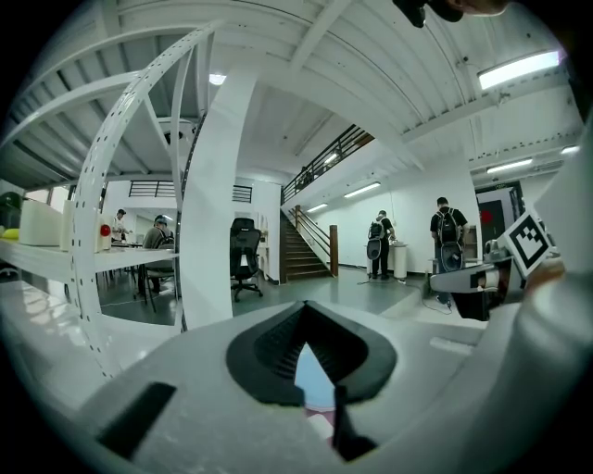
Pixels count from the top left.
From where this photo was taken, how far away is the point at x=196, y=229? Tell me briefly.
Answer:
Roughly 0.52 meters.
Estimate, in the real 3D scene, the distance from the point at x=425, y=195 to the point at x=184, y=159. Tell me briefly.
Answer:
Somewhere around 8.58 meters.
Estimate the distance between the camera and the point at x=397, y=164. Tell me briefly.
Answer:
Roughly 2.68 meters from the viewpoint.
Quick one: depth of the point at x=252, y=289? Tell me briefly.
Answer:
It's about 2.01 meters away.
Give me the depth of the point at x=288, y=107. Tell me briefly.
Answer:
The point at x=288, y=107 sits about 4.00 meters away.
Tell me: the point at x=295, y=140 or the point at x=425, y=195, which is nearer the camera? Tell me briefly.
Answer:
Closer: the point at x=425, y=195
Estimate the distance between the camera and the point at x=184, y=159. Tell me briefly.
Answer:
Estimated at 4.66 meters.
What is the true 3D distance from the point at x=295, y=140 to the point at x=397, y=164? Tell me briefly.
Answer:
I get 4.98 meters.
